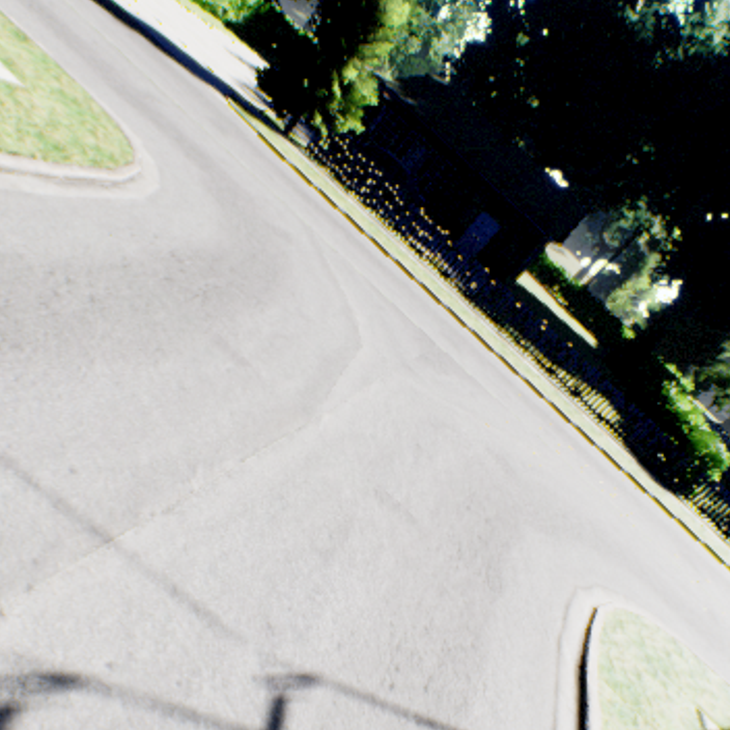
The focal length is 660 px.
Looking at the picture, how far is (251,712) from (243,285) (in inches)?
274

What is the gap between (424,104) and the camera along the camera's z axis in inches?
1383

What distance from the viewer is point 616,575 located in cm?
1109

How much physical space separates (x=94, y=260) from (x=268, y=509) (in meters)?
3.63

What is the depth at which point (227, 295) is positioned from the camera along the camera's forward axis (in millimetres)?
9348

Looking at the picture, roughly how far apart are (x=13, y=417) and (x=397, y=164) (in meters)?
25.7

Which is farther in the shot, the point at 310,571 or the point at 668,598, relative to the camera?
the point at 668,598

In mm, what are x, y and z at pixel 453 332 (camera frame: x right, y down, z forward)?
(2366, -768, 17918)

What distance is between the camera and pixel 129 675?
3707 millimetres

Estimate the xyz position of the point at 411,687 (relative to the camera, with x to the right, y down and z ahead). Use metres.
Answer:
(0.39, 2.71, 5.25)

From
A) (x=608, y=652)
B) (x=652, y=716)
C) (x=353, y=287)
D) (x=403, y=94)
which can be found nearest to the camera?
(x=652, y=716)

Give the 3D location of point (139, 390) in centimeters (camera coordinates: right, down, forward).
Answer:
(-205, 27, 613)

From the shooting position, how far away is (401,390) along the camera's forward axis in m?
11.1

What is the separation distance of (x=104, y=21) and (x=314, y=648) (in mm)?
18396

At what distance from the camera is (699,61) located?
42.4 metres

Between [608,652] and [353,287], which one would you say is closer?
[608,652]

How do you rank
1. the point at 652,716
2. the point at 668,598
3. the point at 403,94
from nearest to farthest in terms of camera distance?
the point at 652,716 → the point at 668,598 → the point at 403,94

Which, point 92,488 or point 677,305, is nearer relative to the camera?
point 92,488

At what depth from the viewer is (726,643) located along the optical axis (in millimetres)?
12428

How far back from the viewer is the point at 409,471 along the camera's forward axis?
8.73 meters

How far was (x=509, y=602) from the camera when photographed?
7.66 m

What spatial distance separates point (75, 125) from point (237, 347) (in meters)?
4.71

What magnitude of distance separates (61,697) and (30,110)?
8568mm
